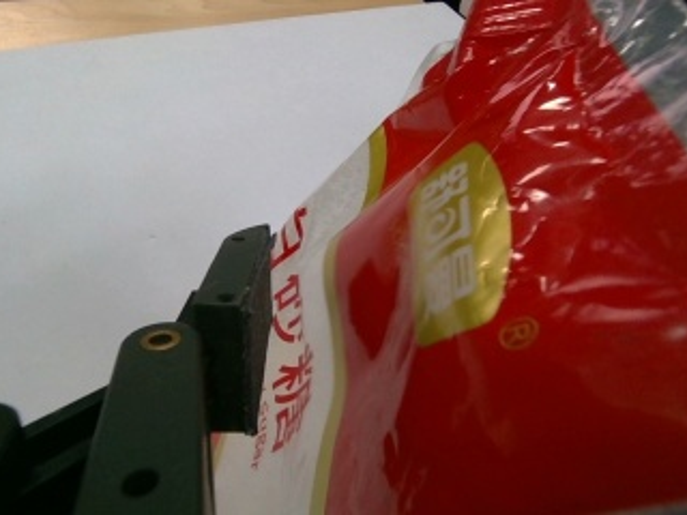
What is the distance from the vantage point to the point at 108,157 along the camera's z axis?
0.846 feet

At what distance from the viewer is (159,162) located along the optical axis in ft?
0.89

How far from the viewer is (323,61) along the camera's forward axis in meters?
0.41

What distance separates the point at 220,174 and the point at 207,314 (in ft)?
0.71

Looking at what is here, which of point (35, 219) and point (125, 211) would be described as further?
point (125, 211)

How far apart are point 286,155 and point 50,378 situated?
7.96 inches

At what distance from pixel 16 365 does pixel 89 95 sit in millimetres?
176

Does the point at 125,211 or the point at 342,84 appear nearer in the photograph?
the point at 125,211

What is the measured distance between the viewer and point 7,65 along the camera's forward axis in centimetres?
26.4

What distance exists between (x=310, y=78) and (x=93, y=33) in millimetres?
171

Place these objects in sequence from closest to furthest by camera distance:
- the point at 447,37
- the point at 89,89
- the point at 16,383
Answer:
1. the point at 16,383
2. the point at 89,89
3. the point at 447,37

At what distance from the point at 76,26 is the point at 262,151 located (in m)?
0.18

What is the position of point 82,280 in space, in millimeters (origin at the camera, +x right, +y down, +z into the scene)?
(-124, 11, 213)

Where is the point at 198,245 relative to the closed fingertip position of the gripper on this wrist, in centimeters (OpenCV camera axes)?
(-8.1, -0.9, 13.9)

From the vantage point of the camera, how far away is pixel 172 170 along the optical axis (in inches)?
10.75

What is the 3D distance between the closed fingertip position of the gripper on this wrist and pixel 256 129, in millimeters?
241

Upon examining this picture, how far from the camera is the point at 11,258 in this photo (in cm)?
20.4

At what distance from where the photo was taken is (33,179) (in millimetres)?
231

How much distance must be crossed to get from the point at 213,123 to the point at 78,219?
0.391 feet

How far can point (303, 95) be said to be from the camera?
0.37 meters

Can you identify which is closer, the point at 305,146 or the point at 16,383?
the point at 16,383

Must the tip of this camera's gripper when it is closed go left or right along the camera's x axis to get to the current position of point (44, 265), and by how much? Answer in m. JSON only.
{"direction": "left", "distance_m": 0.143}

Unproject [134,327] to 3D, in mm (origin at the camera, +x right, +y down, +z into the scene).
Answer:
(-98, 33, 211)

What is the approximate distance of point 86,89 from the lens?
0.28 metres

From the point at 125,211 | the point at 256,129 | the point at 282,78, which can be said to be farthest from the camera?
the point at 282,78

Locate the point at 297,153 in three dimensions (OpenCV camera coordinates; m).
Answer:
(-0.033, -0.074, 0.329)

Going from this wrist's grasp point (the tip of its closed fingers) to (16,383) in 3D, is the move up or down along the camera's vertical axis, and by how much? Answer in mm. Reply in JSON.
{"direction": "down", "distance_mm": 49}
